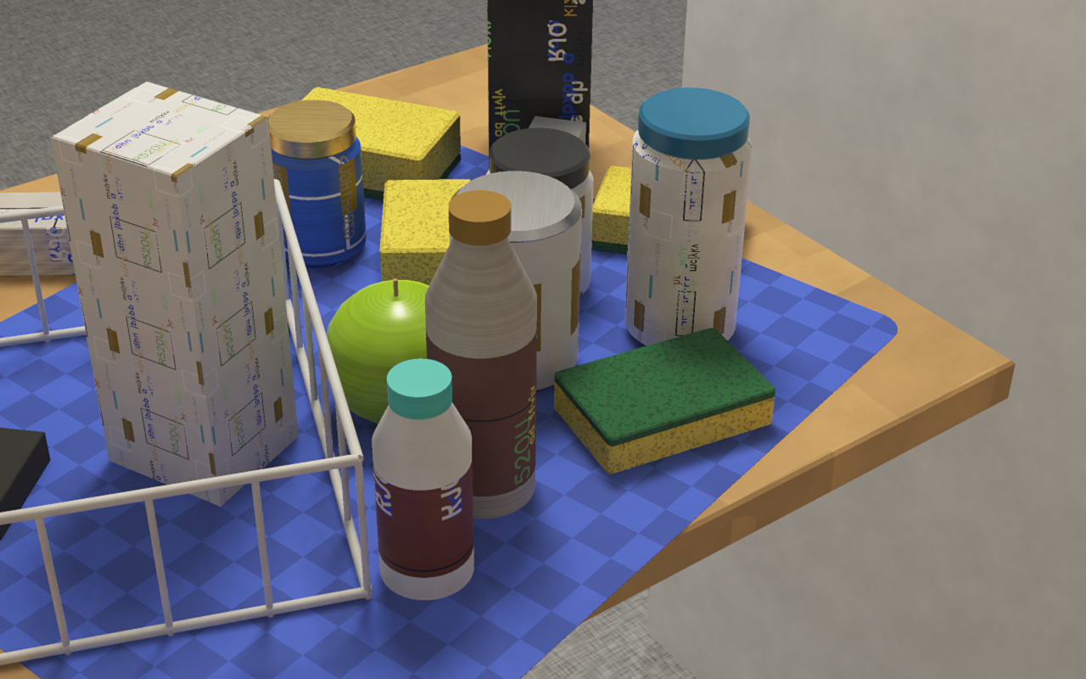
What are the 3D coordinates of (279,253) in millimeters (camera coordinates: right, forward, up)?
(-135, 852, 44)

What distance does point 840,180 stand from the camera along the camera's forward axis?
139.1cm

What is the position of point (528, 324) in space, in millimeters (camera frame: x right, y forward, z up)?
(-7, 813, 7)

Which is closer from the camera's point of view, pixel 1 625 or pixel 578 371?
pixel 1 625

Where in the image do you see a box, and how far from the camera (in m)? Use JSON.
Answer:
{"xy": [180, 283], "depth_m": 0.796}

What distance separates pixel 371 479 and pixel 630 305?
197mm

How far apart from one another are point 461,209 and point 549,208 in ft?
0.432

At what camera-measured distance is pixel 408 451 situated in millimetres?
769

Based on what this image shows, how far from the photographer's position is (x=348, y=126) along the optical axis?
1.023 meters

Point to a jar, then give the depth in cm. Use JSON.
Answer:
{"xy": [686, 214], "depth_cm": 92.6}

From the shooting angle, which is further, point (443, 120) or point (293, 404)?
point (443, 120)

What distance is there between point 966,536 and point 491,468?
692 millimetres

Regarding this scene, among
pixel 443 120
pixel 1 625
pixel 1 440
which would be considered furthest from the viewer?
pixel 443 120

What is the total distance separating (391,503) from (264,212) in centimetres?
16.2

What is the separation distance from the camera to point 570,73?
1.103 meters

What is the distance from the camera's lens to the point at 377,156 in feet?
3.660

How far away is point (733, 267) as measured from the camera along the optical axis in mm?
962

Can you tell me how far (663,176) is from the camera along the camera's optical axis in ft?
3.011

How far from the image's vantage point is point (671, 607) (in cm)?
185.8
